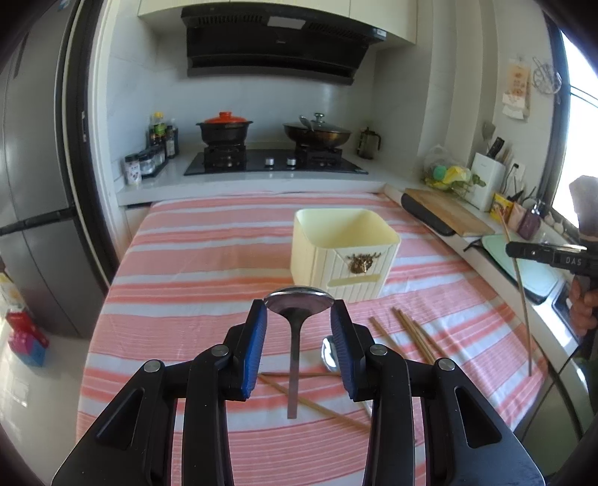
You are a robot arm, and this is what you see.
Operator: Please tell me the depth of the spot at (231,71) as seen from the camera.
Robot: About 85.9 cm.
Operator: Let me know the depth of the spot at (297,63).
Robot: Close to 89.6 cm.
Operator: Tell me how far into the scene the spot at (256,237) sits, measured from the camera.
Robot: 53.7 cm from the camera.
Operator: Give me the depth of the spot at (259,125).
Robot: Looks like 113.0 cm.
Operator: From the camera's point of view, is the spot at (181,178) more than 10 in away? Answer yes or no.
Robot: yes
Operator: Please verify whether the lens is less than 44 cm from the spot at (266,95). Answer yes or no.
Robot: no
